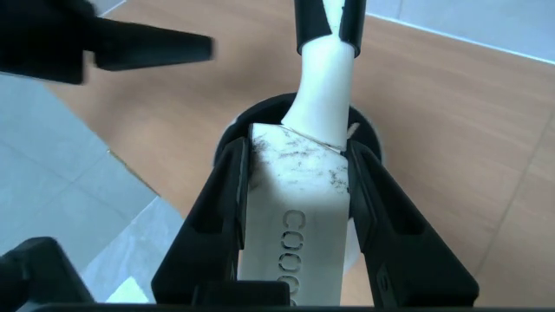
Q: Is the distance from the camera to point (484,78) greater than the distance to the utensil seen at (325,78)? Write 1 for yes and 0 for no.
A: 1
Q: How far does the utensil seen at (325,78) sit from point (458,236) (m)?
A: 0.342
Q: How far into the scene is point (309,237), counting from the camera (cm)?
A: 11.5
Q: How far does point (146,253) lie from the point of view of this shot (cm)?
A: 134.9
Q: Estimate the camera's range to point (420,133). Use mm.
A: 439
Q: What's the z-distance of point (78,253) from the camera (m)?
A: 1.360
